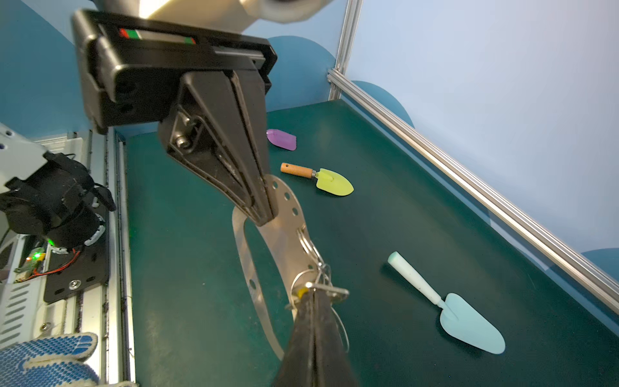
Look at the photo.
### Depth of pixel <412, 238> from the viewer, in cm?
47.6cm

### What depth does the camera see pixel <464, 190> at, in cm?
56.5cm

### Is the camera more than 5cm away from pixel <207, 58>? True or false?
True

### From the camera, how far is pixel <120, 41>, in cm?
8.9cm

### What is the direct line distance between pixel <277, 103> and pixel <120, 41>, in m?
0.726m

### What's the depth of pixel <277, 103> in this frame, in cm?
78.6cm

